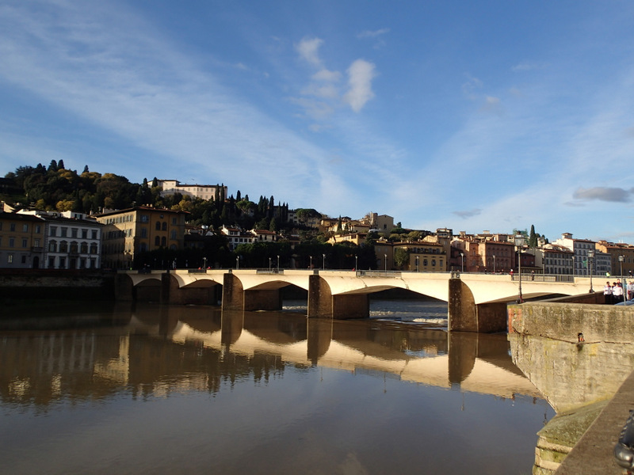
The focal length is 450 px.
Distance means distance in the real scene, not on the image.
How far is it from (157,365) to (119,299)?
47478 mm

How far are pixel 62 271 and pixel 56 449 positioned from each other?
5643 centimetres

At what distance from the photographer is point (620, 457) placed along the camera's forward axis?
13.0 ft

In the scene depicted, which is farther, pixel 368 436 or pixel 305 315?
pixel 305 315

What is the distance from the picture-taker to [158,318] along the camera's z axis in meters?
45.6

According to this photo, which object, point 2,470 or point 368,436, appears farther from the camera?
point 368,436

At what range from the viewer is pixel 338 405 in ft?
52.7

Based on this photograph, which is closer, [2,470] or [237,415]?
[2,470]

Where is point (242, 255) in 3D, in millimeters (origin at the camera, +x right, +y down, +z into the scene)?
(-13101, 3119, 79062)

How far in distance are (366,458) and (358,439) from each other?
1.30m

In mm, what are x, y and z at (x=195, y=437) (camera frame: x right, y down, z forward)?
(-3409, 5607, 12664)

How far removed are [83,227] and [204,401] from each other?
6226 cm

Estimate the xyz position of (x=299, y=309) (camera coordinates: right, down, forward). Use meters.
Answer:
(-2.29, 9.21, 58.06)

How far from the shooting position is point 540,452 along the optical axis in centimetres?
860

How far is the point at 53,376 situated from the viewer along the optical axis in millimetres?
19562

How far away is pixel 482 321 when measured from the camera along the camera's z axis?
3341 cm

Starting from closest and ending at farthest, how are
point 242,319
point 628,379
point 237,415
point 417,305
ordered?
point 628,379 → point 237,415 → point 242,319 → point 417,305

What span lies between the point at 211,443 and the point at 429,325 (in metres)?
30.9

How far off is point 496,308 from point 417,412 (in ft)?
70.8

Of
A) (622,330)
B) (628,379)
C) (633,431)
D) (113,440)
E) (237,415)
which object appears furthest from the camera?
(237,415)

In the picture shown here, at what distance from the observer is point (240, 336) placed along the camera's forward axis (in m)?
35.0

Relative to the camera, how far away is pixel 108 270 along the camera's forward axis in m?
69.1

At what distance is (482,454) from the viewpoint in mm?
11875
